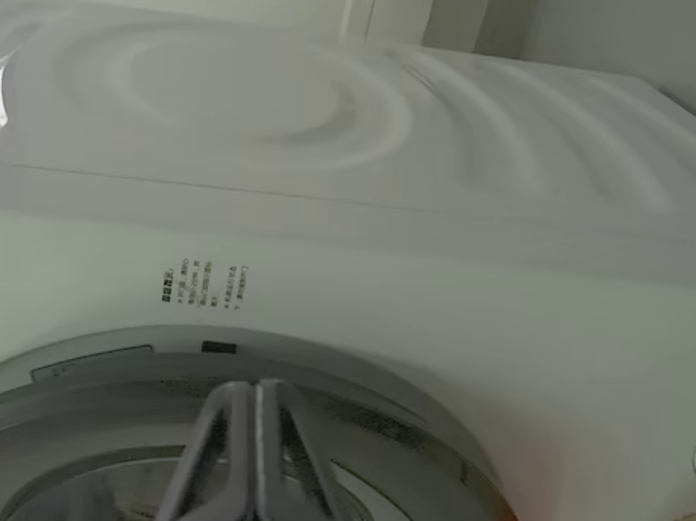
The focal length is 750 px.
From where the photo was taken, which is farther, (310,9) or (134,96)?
(310,9)

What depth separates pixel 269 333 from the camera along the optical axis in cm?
43.8

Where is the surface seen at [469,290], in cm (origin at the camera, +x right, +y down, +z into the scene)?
(6.6, 1.7, 43.8)

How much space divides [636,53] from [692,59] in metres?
0.10

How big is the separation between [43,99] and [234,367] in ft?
0.81

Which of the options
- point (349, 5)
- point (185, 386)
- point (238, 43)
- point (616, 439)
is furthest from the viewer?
point (349, 5)

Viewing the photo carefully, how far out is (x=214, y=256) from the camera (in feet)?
1.33

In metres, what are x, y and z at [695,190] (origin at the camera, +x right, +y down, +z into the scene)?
(0.243, -0.050, 0.576)

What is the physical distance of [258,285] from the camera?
41.9cm

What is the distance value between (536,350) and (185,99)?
0.980ft

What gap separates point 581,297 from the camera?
45.2cm

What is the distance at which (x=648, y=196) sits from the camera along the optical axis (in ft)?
1.80

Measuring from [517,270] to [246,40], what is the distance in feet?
1.24

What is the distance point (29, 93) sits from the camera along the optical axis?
501 mm

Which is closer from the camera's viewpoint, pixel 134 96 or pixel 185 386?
pixel 185 386

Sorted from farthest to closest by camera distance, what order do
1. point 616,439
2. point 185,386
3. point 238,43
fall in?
point 238,43, point 616,439, point 185,386

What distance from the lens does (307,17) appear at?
1283 millimetres

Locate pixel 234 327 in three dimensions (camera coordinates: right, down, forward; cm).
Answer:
(-6.8, 3.9, 43.2)

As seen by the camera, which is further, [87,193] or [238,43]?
[238,43]

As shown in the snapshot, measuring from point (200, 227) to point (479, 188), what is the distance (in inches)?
7.81

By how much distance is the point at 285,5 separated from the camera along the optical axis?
4.184 ft

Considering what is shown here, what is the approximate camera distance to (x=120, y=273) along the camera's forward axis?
1.320 feet

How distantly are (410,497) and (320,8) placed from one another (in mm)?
1004
